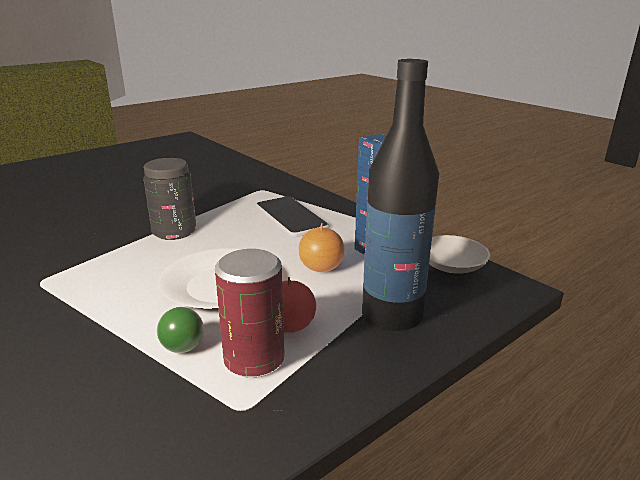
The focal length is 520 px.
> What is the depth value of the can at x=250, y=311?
Roughly 501 mm
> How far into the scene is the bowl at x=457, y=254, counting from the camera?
Roughly 782 mm
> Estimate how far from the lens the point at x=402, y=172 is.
Roughly 534 mm
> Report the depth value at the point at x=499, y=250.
Roughly 2320 mm
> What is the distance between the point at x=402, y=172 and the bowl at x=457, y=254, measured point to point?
Roughly 291 mm
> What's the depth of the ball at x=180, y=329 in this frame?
Roughly 550 mm
